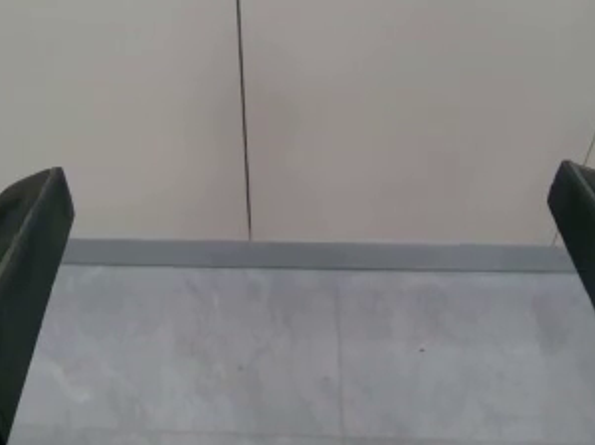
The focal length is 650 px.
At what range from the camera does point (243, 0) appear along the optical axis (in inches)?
24.33

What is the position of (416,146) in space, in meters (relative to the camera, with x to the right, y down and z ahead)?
(0.138, -0.090, 0.753)

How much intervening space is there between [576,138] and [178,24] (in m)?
0.468

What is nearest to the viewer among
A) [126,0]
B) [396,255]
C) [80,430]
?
[126,0]

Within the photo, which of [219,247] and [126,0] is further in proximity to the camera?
[219,247]

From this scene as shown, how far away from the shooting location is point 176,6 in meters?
0.621

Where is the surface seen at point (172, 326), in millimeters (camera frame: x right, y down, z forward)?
(-178, 146, 889)

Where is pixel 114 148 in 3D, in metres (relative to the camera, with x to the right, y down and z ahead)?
(-0.219, -0.089, 0.747)

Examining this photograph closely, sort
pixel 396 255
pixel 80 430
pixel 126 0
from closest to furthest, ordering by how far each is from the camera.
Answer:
pixel 126 0
pixel 80 430
pixel 396 255

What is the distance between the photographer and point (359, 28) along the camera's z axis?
643 mm

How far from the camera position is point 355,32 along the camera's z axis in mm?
646

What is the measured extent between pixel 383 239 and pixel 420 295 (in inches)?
5.03

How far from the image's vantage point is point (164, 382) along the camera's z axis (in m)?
0.827

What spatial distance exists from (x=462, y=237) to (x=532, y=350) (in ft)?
0.592

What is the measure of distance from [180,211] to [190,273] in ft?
0.534

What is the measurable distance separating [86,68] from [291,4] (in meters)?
0.231

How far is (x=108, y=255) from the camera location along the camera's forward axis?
3.127ft

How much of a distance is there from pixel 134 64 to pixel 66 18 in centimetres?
8.1

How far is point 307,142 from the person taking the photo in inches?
29.34

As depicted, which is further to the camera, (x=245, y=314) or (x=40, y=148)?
(x=245, y=314)

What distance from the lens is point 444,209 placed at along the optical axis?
0.830 m

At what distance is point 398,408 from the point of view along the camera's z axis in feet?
2.658

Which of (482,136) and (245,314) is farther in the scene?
(245,314)
